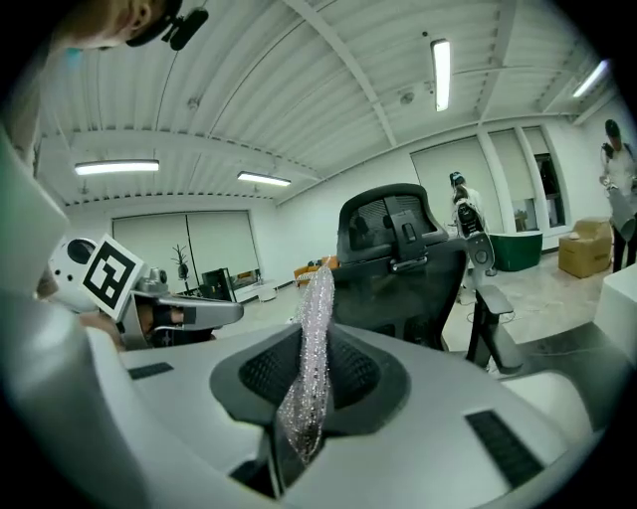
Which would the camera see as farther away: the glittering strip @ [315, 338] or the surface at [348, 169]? Depth comparison of the glittering strip @ [315, 338] and the surface at [348, 169]: the farther is the surface at [348, 169].
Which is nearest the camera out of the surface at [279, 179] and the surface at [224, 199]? Between the surface at [279, 179] and the surface at [224, 199], the one more in the foreground is the surface at [279, 179].
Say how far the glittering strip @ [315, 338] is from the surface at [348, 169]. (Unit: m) Going straight from the glittering strip @ [315, 338] to the surface at [348, 169] covers 3.94 m.
